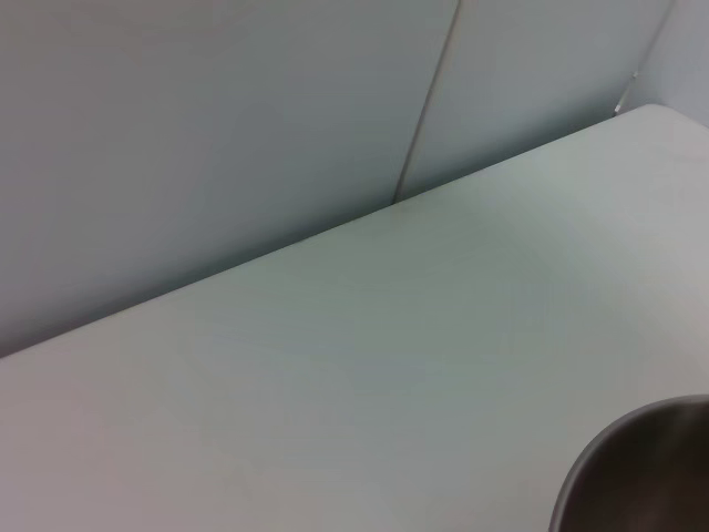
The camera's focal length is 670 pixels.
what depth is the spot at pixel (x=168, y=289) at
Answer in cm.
36.2 centimetres
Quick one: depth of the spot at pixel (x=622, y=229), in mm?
495 millimetres
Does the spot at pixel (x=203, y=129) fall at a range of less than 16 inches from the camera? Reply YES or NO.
YES
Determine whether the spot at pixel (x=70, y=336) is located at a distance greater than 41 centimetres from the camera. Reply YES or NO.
NO
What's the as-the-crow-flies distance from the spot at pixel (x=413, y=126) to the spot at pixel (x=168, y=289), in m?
0.190 metres
